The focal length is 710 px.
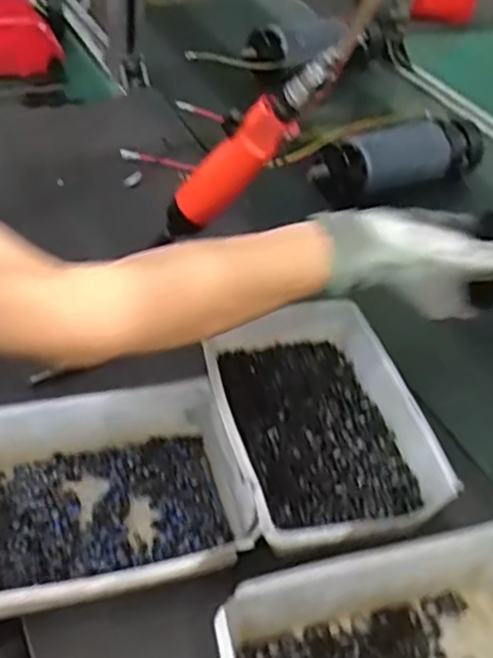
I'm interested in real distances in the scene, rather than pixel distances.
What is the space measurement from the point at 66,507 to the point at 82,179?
449 millimetres

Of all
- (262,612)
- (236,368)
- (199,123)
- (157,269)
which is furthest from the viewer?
(199,123)

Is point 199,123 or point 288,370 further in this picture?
point 199,123

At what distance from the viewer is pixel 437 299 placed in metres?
0.51

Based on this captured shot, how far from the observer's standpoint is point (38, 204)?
0.79m

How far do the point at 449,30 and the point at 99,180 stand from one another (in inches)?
32.76

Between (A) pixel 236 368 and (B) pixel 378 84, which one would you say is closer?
(A) pixel 236 368

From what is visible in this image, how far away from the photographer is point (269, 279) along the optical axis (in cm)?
47.1

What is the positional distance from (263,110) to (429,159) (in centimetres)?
36.6

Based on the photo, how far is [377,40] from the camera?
3.841 feet

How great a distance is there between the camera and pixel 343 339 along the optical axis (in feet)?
2.00

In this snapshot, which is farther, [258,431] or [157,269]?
[258,431]

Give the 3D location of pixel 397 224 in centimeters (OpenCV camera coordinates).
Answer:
(10.3, -7.1, 48.3)

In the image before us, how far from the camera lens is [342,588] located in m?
0.43

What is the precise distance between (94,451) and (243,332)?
0.528ft

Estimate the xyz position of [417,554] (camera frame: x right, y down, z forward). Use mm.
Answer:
(105, 138, 437)

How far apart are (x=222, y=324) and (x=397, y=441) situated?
17.2 cm

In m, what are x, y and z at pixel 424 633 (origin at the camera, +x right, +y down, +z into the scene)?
(0.113, 0.194, 0.452)

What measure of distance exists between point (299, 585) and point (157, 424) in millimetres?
169

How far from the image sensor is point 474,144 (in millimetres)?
898

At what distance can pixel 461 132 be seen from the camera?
0.88 m

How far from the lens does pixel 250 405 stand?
560 millimetres

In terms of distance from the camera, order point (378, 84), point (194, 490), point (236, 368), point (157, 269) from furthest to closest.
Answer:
point (378, 84) > point (236, 368) > point (194, 490) > point (157, 269)
